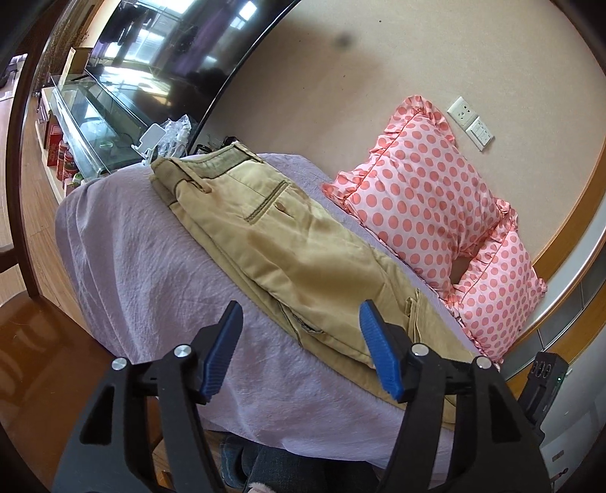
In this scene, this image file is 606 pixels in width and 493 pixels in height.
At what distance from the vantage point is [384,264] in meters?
0.369

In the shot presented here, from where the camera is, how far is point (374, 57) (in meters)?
0.529

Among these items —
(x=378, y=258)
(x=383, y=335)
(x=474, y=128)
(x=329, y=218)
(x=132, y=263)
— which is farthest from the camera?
(x=474, y=128)

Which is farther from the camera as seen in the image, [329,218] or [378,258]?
[378,258]

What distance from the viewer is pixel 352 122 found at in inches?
25.15

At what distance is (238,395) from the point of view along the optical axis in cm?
17.5

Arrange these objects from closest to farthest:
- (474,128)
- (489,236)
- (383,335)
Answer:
(383,335), (474,128), (489,236)

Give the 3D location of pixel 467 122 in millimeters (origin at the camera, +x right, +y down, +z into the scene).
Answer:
(527, -400, 523)

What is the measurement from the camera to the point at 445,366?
2.50 inches

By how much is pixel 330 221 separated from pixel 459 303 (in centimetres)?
58.6

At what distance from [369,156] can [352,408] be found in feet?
2.215

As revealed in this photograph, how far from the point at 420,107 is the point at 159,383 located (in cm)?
79.4

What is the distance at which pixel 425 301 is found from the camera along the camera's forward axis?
1.217 ft

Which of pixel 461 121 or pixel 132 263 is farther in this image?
pixel 461 121

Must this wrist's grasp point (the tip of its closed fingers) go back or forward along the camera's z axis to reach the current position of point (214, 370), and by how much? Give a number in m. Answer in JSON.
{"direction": "back", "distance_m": 0.061}

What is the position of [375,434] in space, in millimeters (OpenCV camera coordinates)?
(74, 189, 171)

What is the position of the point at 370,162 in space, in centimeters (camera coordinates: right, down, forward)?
(18.6, -23.2, 58.5)

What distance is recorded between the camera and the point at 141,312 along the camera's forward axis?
0.546 feet

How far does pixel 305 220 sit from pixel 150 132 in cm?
56.4

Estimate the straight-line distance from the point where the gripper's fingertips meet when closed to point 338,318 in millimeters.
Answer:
49

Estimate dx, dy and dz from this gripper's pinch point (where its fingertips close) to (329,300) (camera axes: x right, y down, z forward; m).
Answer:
(0.023, 0.010, 0.062)

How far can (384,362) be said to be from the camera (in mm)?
77

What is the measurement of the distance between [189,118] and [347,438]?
0.831 metres

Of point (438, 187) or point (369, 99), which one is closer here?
point (438, 187)

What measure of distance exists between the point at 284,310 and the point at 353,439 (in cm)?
16.5

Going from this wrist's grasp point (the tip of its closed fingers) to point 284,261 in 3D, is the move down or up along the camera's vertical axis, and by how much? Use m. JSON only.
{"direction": "up", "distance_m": 0.024}

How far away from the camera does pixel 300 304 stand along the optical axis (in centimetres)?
15.8
